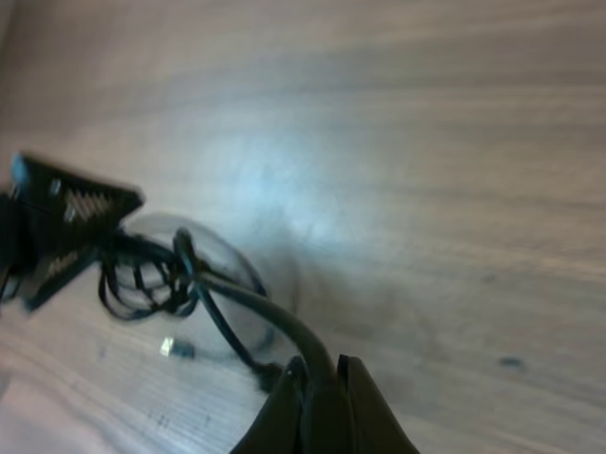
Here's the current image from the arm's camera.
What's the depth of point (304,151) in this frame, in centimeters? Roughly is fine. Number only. 41
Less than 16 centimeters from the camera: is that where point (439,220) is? no
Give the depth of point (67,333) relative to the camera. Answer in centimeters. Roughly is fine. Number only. 52
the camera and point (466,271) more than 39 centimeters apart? no
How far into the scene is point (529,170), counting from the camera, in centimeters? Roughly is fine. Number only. 31
